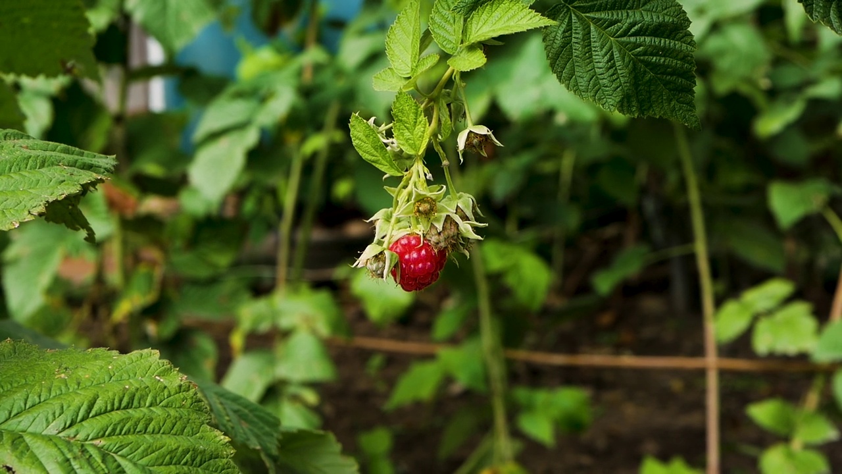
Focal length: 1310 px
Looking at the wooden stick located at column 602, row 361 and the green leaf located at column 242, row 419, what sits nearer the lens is the green leaf.
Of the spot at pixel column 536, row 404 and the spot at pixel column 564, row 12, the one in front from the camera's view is the spot at pixel column 564, row 12.
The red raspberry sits 17.7 in from the camera.
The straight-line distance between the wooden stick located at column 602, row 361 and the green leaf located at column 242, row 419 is 18.6 in.
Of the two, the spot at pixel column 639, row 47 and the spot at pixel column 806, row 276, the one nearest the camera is the spot at pixel column 639, row 47.
